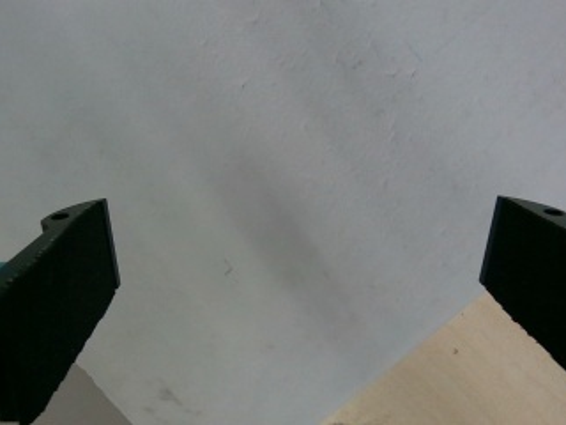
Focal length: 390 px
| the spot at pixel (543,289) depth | 8.2cm |
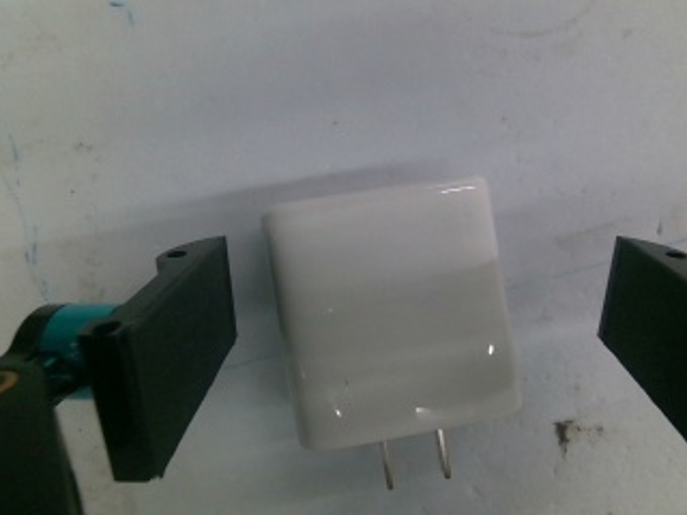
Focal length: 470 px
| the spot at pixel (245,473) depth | 11.4cm |
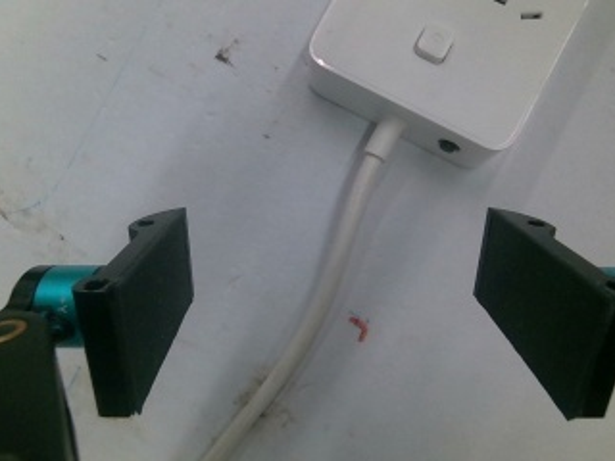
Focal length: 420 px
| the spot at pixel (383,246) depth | 17.9cm |
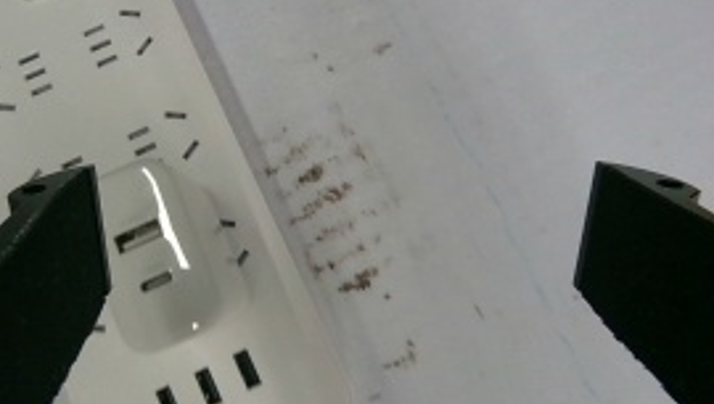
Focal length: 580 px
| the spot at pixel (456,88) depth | 23.9cm |
